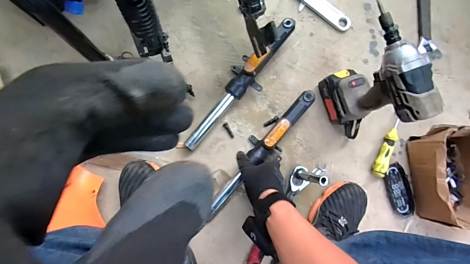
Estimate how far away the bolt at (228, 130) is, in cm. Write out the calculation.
Endpoints: (223, 123), (234, 137)
Real size ≈ 4.0 cm
Apparent size = sqrt((234 - 223)^2 + (137 - 123)^2) = 18 px
Focal length ≈ 270 px
Depth = focal length * real size / apparent size = 270 * 4.0 / 18 = 60.0 cm
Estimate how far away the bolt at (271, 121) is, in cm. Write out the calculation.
Endpoints: (264, 126), (278, 116)
Real size ≈ 4.1 cm
Apparent size = sqrt((278 - 264)^2 + (126 - 116)^2) = 17 px
Depth = focal length * real size / apparent size = 270 * 4.1 / 17 = 65.1 cm
